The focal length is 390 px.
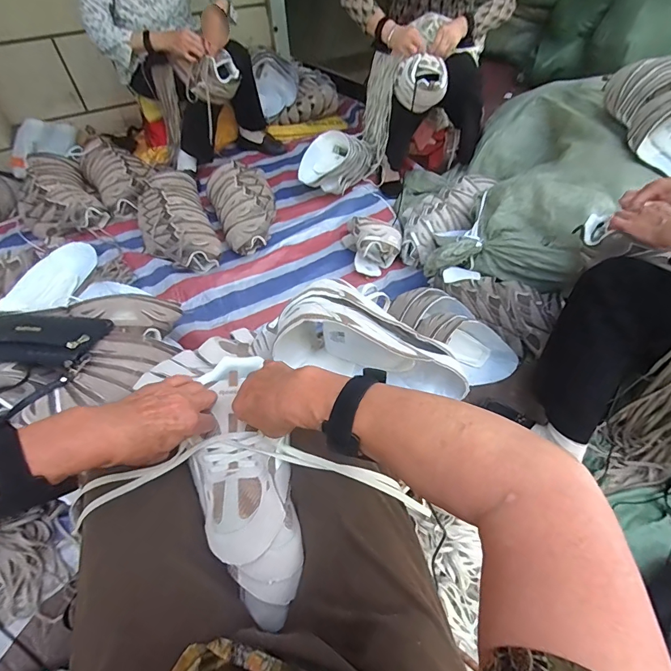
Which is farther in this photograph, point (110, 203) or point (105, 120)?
point (105, 120)

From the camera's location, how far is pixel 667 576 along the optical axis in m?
0.751

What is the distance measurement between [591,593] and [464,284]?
92.4 cm

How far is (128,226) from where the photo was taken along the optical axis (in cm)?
144.1

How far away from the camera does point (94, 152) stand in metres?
1.505

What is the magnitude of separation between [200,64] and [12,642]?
5.301 feet

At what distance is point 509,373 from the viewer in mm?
1017

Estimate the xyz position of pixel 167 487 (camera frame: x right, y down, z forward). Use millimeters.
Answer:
(-190, 172, 439)

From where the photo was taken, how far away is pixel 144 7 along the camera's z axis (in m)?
1.375

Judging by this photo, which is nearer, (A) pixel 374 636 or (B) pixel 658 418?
(A) pixel 374 636

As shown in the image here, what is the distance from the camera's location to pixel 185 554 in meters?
0.413

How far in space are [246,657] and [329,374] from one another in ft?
0.862

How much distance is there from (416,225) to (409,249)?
7.8cm

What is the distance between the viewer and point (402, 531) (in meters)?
0.416

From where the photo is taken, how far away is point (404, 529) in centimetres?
41.8

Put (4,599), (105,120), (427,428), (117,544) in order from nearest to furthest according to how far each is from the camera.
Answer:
(427,428) → (117,544) → (4,599) → (105,120)

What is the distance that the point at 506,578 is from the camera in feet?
0.671

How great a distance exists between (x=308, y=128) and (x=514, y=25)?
1354 millimetres

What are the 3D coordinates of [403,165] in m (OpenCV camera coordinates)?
(0.258, -0.648, 1.481)

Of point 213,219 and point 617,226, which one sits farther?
point 213,219

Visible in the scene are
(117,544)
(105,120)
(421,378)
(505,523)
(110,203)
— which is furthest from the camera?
(105,120)

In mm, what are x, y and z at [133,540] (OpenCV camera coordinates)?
(-216, 219, 416)

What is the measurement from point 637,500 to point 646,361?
308mm
